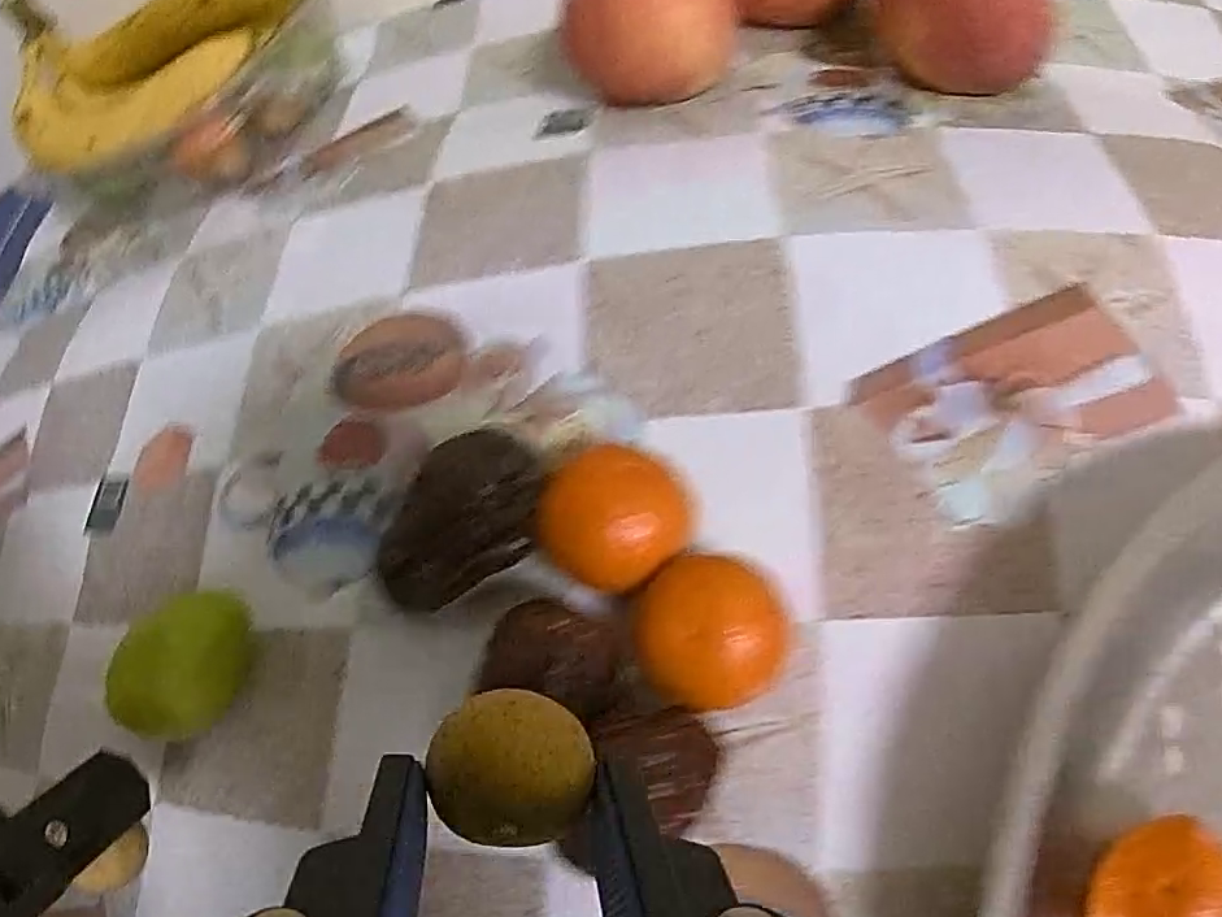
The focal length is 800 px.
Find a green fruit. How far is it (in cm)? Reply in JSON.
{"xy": [181, 664], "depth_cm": 21.3}
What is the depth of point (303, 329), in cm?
28.6
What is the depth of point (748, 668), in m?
0.165
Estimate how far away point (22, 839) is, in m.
0.111
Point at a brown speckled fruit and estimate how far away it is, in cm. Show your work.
Position in the image: (513, 763)
Endpoints: (509, 689), (509, 846)
Size in the image = 846 - 689 = 157 px
Actual size ≈ 2.5 cm
Distance from the camera = focal length × actual size / size in the image = 800 × 2.5 / 157 = 12.7 cm
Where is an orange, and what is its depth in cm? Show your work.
Position in the image: (708, 616)
Endpoints: (633, 631), (790, 631)
Size in the image = 790 - 633 = 157 px
Actual size ≈ 3.5 cm
Distance from the camera = focal length × actual size / size in the image = 800 × 3.5 / 157 = 17.8 cm
